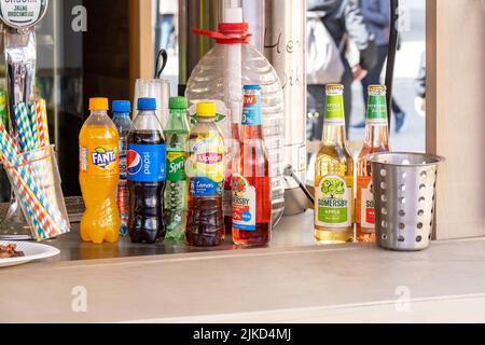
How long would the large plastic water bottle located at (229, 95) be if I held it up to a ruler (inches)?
I'd put the large plastic water bottle located at (229, 95) at 13.9 inches.
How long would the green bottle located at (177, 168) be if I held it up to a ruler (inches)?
I'd put the green bottle located at (177, 168) at 8.9 inches.
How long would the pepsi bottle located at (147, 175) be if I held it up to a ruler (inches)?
I'd put the pepsi bottle located at (147, 175) at 8.9 inches.
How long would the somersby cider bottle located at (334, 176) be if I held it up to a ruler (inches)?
I'd put the somersby cider bottle located at (334, 176) at 9.7 inches.
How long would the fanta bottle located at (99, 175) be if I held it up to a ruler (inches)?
I'd put the fanta bottle located at (99, 175) at 9.0 inches.
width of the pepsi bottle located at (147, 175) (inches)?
2.2 inches, roughly.
